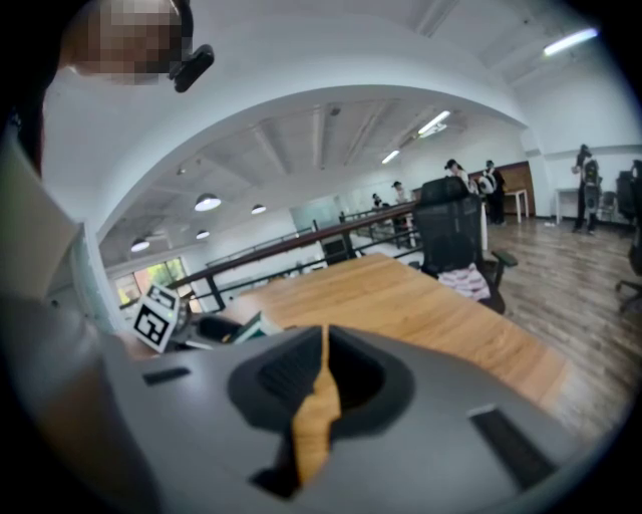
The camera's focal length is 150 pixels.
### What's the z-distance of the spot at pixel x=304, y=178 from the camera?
about 586.0 centimeters

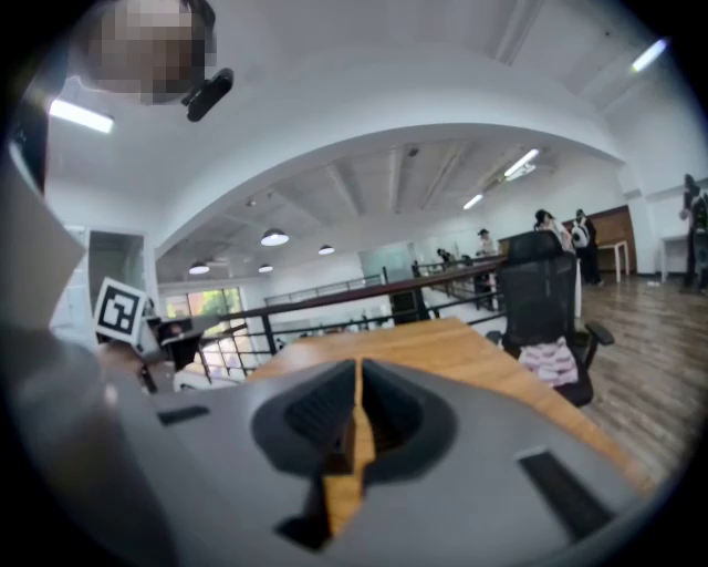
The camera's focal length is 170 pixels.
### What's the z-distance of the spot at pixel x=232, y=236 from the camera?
about 512.0 centimeters

